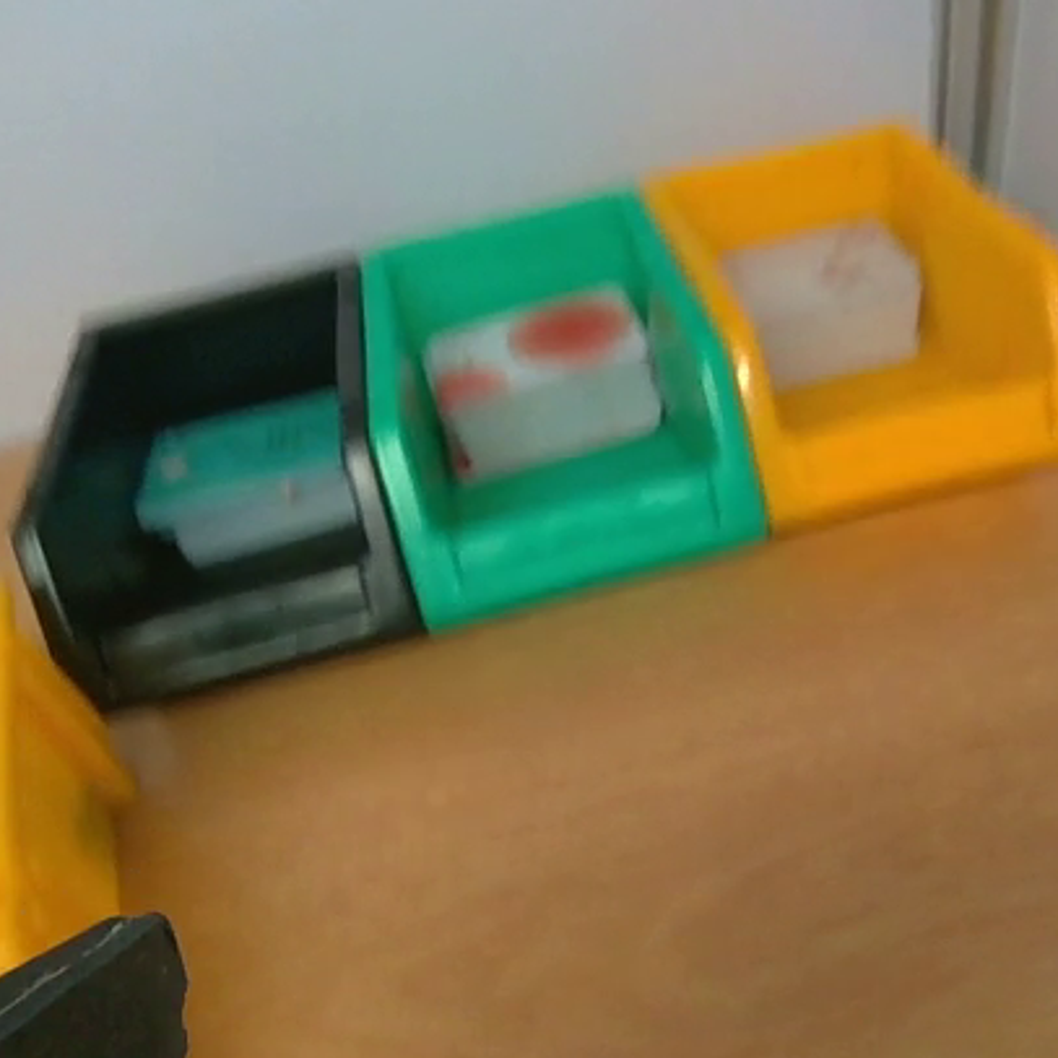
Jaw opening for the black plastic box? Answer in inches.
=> 4.6 inches
